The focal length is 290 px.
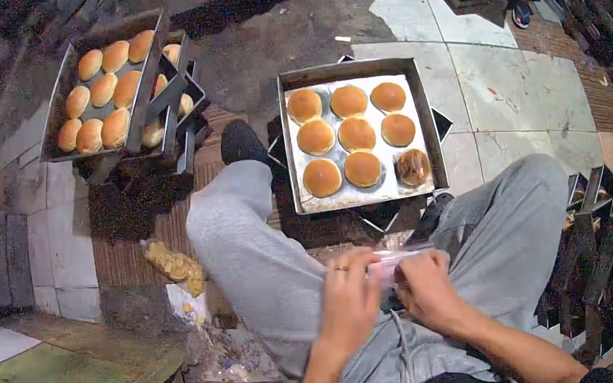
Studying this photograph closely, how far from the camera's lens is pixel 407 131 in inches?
30.83

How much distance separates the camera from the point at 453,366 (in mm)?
331

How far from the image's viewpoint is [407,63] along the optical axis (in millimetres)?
774

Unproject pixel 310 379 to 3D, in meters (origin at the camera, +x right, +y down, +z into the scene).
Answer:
(0.001, 0.264, 0.347)

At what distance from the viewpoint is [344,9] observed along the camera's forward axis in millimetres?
977

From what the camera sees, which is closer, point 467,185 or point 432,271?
point 432,271

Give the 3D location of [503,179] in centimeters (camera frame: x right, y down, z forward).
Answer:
(39.5, -3.2, 48.8)

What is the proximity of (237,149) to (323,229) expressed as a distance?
0.39 meters

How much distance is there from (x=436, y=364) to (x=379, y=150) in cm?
57.8

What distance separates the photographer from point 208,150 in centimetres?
93.2

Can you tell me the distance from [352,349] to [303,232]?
0.53m

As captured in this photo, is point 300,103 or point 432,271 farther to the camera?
point 300,103

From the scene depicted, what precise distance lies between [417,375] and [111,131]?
82.0 cm

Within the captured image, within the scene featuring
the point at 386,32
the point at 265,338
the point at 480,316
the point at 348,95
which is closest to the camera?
the point at 480,316

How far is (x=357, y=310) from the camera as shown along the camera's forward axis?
35.5 cm

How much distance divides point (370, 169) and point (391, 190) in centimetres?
8.1

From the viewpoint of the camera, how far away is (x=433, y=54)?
3.103 ft

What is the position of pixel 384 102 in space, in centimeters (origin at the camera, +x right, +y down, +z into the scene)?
(22.0, -26.1, 79.2)

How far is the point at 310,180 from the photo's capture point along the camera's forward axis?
78.8 cm

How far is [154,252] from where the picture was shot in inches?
35.11

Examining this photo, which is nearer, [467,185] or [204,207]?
[204,207]

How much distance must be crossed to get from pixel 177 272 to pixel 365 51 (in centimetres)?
102.9

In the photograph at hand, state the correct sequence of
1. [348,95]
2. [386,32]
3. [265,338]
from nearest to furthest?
[265,338], [348,95], [386,32]
